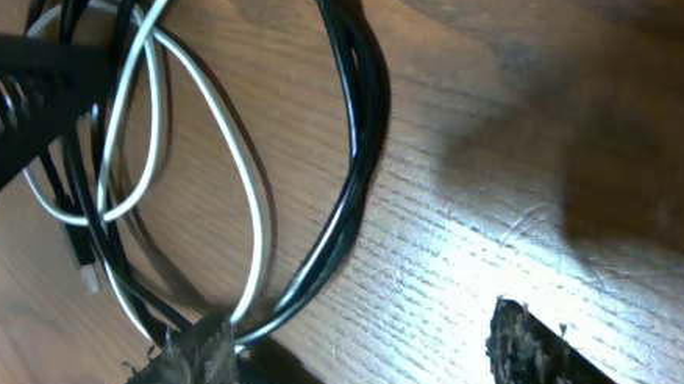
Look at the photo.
Input: Is the point at (244, 119) less than 39 cm from the camera?
Output: Yes.
Input: Out of the point at (666, 56) and the point at (216, 21), which one is the farther away?
Output: point at (216, 21)
Input: I'd like the distance from the camera to the point at (320, 71). Use cm. Number only.
Output: 13.9
Input: Give an estimate of the distance between the point at (189, 258) and the point at (216, 21). Use cm. Number only.
Output: 8.8
